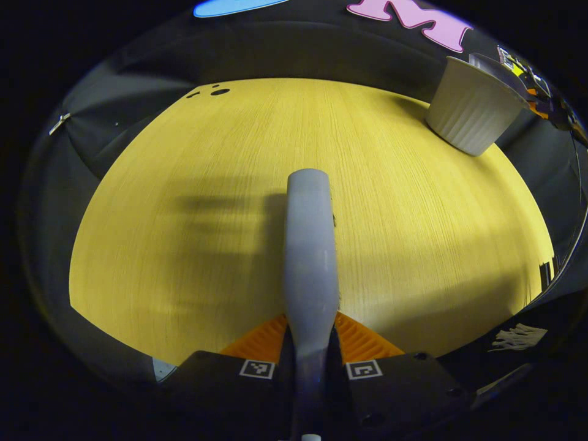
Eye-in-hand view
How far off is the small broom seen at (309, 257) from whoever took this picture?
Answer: 11.8 cm.
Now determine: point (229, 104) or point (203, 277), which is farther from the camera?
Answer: Point (229, 104).
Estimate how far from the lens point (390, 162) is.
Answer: 26.1 cm.
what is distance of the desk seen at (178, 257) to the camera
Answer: 18.2 cm.
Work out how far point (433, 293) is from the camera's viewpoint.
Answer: 15.6 cm.
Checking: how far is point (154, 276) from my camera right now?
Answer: 16.9 cm.
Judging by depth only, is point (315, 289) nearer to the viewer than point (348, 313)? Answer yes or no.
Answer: Yes.
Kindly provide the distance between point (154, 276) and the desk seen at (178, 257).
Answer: 4.1 cm.
